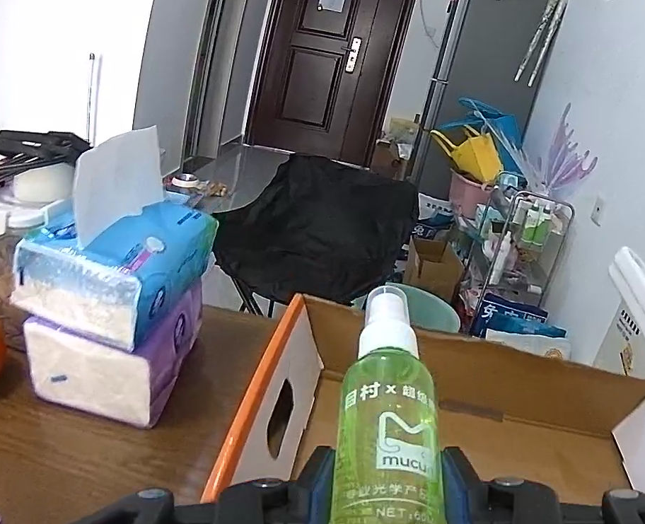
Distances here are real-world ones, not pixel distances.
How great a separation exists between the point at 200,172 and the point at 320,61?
1597 mm

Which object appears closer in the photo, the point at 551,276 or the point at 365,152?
the point at 551,276

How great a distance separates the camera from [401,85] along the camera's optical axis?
4.33m

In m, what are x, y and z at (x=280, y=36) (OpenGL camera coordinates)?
(-0.404, 1.955, -4.290)

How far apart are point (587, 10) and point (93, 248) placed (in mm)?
2536

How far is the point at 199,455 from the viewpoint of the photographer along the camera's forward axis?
0.33 meters

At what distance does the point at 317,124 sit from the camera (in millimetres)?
4536

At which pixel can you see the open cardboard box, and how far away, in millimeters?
(279, 368), 335 millimeters

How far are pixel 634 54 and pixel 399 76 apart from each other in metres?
2.90

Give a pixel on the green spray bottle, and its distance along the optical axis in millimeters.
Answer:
[390, 467], 127 millimeters

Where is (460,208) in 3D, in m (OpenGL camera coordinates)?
(0.684, 0.274, -2.585)

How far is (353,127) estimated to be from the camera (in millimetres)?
4513

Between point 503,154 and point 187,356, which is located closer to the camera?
point 187,356

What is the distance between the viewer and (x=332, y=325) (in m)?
0.42

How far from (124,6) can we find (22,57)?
65.6 cm

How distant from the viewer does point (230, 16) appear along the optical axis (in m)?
3.60

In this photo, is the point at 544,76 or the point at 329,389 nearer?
the point at 329,389

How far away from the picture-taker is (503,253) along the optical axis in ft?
6.20

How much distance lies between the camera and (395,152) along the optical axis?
13.603 ft
